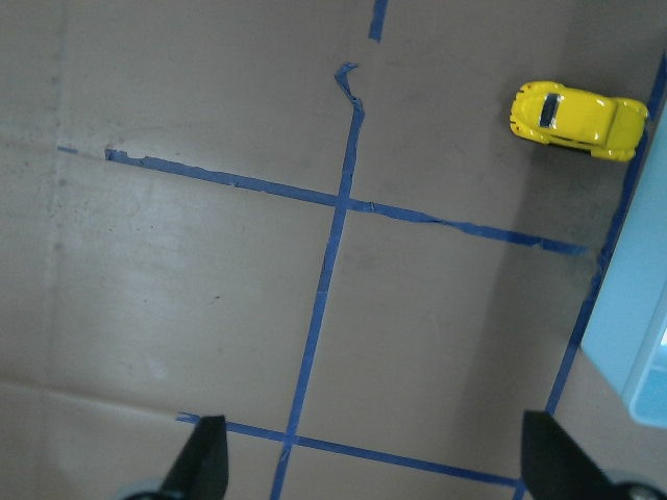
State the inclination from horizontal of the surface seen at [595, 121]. 3 deg
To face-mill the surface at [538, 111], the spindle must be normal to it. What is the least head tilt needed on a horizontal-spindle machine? 55 deg
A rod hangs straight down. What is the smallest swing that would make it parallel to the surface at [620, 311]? 3 deg
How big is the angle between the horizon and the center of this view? 76 deg
